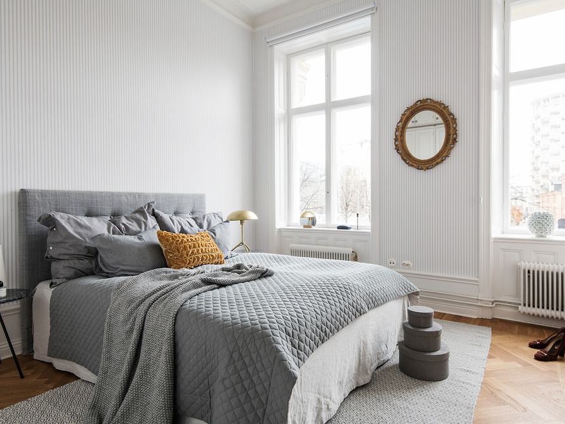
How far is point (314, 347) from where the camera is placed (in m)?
1.52

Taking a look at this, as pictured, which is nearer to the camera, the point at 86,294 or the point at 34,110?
the point at 86,294

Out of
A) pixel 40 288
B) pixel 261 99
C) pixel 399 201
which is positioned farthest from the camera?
pixel 261 99

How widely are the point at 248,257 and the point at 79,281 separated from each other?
1.19 metres

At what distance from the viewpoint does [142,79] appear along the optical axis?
10.9 ft

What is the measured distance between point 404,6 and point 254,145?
222 cm

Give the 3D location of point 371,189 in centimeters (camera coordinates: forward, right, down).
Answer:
(377, 92, -23)

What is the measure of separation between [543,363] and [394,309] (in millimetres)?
1004

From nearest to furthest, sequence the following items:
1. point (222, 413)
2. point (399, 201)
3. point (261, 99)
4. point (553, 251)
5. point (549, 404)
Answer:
point (222, 413), point (549, 404), point (553, 251), point (399, 201), point (261, 99)

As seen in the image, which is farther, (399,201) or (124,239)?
(399,201)

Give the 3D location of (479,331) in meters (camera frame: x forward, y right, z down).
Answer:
(2.87, 1.57, 0.94)

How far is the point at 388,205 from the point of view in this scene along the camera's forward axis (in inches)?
145

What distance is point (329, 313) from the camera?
171 cm

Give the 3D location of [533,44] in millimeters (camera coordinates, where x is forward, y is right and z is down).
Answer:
(3261, 2277, -1514)

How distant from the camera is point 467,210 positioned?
3.22 metres

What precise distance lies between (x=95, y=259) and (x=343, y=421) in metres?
1.84

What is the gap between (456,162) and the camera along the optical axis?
3270 millimetres

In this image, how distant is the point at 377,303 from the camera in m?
2.10

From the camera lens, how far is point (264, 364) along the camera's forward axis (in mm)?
1322

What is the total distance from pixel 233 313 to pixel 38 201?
1.84m

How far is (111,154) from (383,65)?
269cm

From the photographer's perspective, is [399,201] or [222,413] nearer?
[222,413]

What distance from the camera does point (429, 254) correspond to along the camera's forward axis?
11.3 feet
